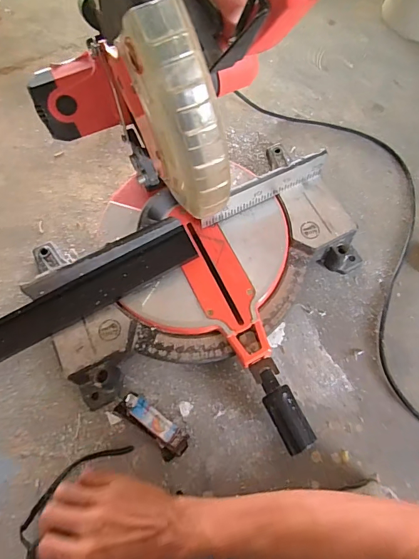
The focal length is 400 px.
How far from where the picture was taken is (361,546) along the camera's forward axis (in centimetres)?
34.6

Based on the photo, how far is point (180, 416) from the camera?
1.868 ft

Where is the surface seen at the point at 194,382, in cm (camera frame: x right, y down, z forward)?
(-1.8, 13.8, 58.3)

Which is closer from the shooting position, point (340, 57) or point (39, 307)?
point (39, 307)

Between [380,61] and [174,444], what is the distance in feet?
2.590

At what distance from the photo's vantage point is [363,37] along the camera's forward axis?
0.762 m

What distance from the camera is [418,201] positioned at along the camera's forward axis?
0.647 metres

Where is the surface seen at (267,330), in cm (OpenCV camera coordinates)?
(7.9, 6.6, 54.7)

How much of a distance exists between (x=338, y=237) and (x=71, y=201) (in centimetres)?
43.7

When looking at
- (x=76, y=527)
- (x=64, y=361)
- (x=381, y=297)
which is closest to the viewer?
(x=76, y=527)

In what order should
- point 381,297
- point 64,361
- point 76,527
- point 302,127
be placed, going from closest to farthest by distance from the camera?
point 76,527 < point 64,361 < point 381,297 < point 302,127

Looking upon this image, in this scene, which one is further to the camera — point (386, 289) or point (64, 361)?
point (386, 289)

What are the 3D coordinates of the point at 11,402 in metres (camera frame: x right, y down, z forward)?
(-0.260, 0.158, 0.585)

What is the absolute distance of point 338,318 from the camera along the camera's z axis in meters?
0.597

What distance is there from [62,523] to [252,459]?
22.6cm

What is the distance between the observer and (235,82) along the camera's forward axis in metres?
0.368

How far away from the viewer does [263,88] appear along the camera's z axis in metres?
0.732

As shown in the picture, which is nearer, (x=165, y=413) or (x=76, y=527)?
(x=76, y=527)

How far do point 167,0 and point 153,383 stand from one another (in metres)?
0.477

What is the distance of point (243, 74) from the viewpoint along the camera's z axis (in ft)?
1.195

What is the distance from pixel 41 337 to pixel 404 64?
820 millimetres

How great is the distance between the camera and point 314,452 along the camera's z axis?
1.787 ft

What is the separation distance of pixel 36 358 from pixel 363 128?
66.8 centimetres
